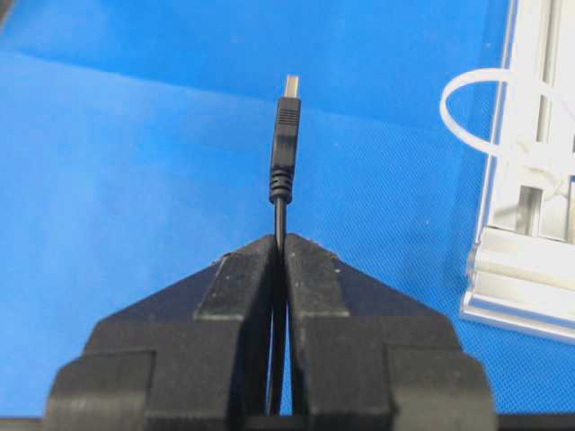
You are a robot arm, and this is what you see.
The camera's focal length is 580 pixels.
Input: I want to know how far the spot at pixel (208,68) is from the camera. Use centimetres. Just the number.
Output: 31.1
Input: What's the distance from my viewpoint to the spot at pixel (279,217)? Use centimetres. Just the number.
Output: 15.8
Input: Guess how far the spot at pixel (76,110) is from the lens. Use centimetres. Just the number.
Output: 30.5
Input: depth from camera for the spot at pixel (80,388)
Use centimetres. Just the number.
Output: 6.7
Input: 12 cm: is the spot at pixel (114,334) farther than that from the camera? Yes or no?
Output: no
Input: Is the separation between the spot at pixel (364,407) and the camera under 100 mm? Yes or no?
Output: yes
